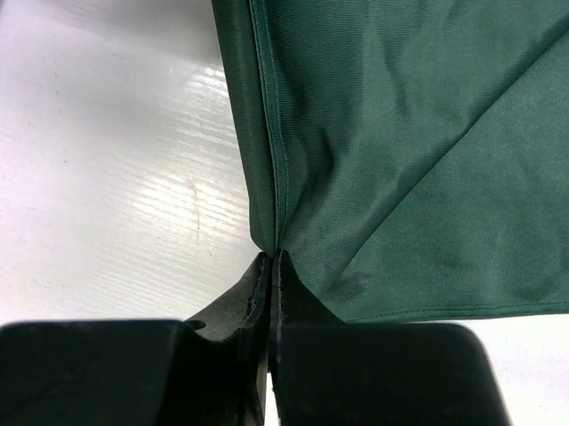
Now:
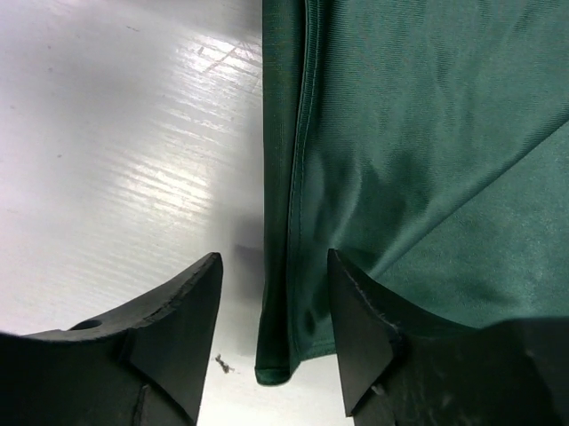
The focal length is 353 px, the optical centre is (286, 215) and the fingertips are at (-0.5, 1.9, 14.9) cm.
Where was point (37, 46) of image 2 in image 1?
[46, 74]
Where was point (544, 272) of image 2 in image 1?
[503, 238]
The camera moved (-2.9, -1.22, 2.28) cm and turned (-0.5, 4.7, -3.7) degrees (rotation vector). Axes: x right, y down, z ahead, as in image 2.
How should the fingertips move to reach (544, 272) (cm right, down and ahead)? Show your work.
In image 1: (503, 238)
Lens distortion: small
Without the rotation = (503, 238) rotated by (0.5, -4.7, 3.7) degrees = (463, 246)
Shift in x = 463 - 544 = -81 px
Pixels from centre = 463 - 286 = 177 px
Depth = (focal length * move right - pixels from centre * move ahead) / shift = (353 * (-2.9) - 177 * 2.28) / (-81) = (-1023.7 - 403.56) / (-81) = -1427.26 / (-81) = 17.6 cm
Right of the camera ~ 13.1 cm
Down from the camera ~ 2.9 cm
Offset = (right, down, depth) - fingertips = (13.1, 2.9, 17.6) - (-0.5, 1.9, 14.9) = (13.6, 1.0, 2.7) cm
If I closed now, would that point be between the fingertips? no
